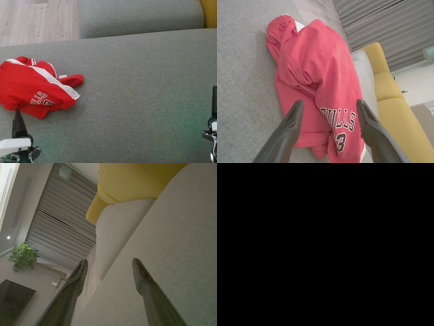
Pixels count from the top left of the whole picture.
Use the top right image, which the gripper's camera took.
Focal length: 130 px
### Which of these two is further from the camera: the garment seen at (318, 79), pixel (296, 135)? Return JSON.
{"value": "garment seen at (318, 79)"}

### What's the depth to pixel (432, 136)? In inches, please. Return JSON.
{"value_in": 46.9}

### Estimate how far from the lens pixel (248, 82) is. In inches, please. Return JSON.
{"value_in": 6.3}

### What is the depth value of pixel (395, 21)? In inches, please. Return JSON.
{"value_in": 123.4}

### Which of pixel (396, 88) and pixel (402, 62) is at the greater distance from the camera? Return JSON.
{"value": "pixel (402, 62)"}

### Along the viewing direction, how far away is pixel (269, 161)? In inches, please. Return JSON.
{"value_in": 2.3}

